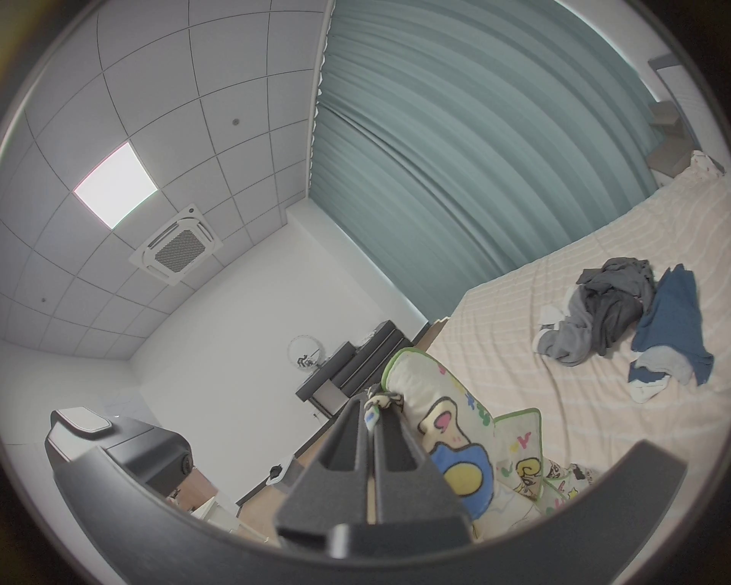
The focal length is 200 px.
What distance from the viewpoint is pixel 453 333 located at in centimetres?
125.0

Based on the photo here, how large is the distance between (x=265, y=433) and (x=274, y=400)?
532 millimetres

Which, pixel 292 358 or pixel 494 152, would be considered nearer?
pixel 494 152

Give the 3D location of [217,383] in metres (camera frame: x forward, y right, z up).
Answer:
(2.256, -2.130, -1.310)

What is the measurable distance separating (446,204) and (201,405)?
393.0 cm

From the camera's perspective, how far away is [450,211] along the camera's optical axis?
5.069ft

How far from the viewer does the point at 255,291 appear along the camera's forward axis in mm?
2774

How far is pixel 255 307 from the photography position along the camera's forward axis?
106.70 inches

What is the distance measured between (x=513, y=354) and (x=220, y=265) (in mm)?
3502

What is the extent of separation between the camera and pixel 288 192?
2647mm

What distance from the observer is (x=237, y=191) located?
1.906 m

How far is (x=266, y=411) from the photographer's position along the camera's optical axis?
7.687 feet

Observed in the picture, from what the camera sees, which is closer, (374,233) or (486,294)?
(486,294)

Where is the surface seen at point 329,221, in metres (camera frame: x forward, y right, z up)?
(3.047, -0.580, 1.145)

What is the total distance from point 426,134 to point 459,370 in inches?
63.99

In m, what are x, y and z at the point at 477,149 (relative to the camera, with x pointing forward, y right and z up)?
(1.048, 0.773, 0.978)

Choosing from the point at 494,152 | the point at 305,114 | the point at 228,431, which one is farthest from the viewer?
the point at 228,431

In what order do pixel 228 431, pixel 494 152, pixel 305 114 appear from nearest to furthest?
pixel 494 152
pixel 305 114
pixel 228 431

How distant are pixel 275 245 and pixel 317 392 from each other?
2383mm

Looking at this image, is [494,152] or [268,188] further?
[268,188]

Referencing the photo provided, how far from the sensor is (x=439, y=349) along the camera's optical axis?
48.09 inches

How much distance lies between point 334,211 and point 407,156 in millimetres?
1616

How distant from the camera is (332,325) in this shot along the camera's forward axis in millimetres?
2920
